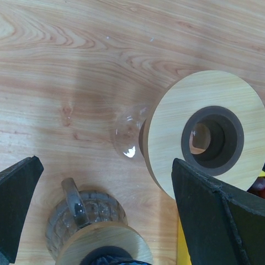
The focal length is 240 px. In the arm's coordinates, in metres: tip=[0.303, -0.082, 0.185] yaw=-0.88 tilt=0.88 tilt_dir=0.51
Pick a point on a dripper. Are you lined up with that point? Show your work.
Dripper: at (166, 130)
Spot straight below the gripper: (74, 143)
Error right in the picture ≈ 0.058 m
Error up in the picture ≈ 0.020 m
Picture right, in the arm's axes = (cos(yaw), sin(yaw)) = (cos(-0.88), sin(-0.88)) = (0.637, -0.771)
Picture up, in the arm's axes = (-sin(yaw), cos(yaw)) = (0.771, 0.637)
Move = error right * picture right + error up * picture up = 0.058 * (0.637, -0.771) + 0.020 * (0.771, 0.637) = (0.052, -0.032) m
New position = tip + move = (0.303, -0.082) + (0.052, -0.032) = (0.355, -0.114) m
Distance to move = sqrt(0.052^2 + (-0.032)^2) = 0.061 m
Lined up (within 0.02 m)? 0.061 >= 0.02, so no
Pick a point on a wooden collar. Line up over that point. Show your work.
Wooden collar: at (104, 249)
Spot straight below the gripper: (74, 143)
Error right in the picture ≈ 0.018 m
Error up in the picture ≈ -0.094 m
Picture right, in the arm's axes = (cos(yaw), sin(yaw)) = (cos(-0.88), sin(-0.88)) = (0.637, -0.771)
Picture up, in the arm's axes = (-sin(yaw), cos(yaw)) = (0.771, 0.637)
Move = error right * picture right + error up * picture up = 0.018 * (0.637, -0.771) + (-0.094) * (0.771, 0.637) = (-0.061, -0.074) m
New position = tip + move = (0.303, -0.082) + (-0.061, -0.074) = (0.242, -0.156) m
Distance to move = sqrt((-0.061)^2 + (-0.074)^2) = 0.096 m
Lined up already (within 0.02 m)? 0.096 >= 0.02, so no
